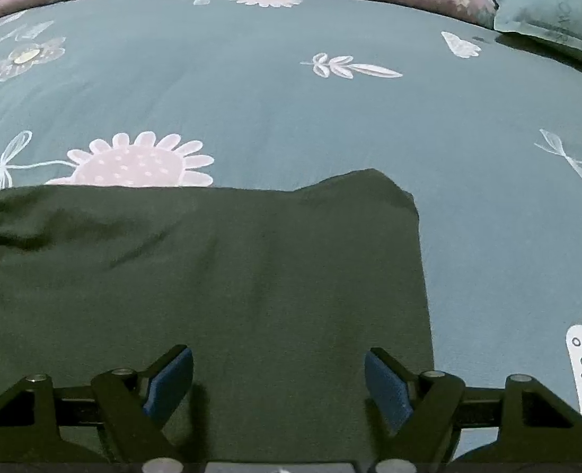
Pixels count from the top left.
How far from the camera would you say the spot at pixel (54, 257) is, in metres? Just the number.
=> 0.219
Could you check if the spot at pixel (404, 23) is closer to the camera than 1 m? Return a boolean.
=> True
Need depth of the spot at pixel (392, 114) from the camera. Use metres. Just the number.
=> 0.382
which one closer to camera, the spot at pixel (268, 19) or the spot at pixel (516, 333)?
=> spot at pixel (516, 333)
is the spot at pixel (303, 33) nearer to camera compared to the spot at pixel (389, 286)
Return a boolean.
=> False
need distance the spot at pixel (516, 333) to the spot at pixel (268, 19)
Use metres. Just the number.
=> 0.597
